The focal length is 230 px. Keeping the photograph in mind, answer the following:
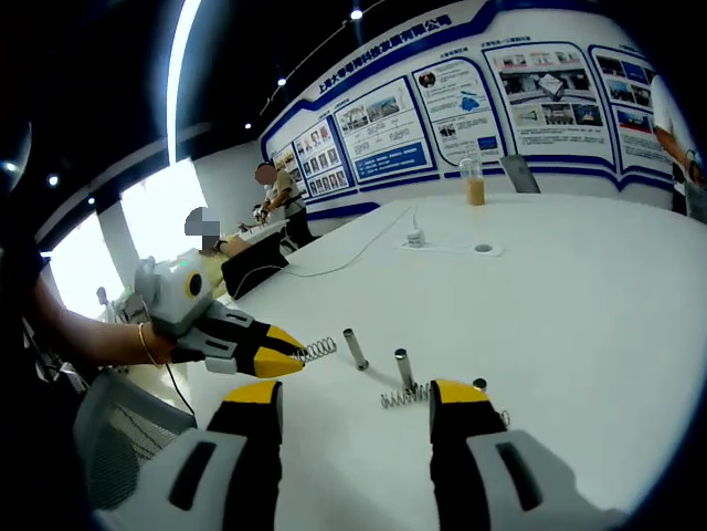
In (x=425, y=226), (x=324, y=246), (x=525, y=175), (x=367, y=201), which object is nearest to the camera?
(x=425, y=226)

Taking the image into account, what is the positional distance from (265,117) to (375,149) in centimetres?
271.5

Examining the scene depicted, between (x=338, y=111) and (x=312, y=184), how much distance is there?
1.439m

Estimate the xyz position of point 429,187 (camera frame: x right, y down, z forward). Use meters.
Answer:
(0.766, -0.923, 2.300)

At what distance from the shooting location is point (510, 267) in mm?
353

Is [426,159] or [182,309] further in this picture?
[426,159]

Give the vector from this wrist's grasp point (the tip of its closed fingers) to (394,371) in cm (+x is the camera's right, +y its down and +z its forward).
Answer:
(3.9, 5.2, 12.6)

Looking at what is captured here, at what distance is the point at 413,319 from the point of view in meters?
0.326

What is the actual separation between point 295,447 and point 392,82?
273.7cm

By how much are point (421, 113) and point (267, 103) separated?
2802 millimetres

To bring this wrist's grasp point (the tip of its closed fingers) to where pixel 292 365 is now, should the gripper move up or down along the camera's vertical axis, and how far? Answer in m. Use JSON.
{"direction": "down", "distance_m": 0.025}

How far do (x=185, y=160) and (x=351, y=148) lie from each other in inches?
129.36

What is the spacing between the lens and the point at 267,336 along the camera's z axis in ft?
0.741

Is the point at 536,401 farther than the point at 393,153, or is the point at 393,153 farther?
the point at 393,153

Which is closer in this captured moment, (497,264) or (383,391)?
(383,391)

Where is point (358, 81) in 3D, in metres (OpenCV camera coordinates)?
(0.007, -2.233, 2.023)

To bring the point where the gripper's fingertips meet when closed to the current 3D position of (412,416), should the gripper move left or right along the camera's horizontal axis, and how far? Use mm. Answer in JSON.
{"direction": "right", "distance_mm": 49}

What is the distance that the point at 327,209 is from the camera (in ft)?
12.343

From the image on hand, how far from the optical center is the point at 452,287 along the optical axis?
1.197 feet

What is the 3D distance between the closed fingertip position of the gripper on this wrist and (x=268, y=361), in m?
0.111

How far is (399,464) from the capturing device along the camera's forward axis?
0.147m

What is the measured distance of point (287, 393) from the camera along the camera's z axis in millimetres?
261

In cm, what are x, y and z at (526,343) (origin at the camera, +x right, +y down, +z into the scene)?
(19.5, 8.1, 20.8)

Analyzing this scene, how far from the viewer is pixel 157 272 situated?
15.7 cm

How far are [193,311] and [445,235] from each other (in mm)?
576

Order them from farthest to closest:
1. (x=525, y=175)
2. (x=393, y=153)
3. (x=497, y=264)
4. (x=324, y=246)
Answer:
(x=393, y=153) > (x=525, y=175) > (x=324, y=246) > (x=497, y=264)

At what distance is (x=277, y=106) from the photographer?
3.114 m
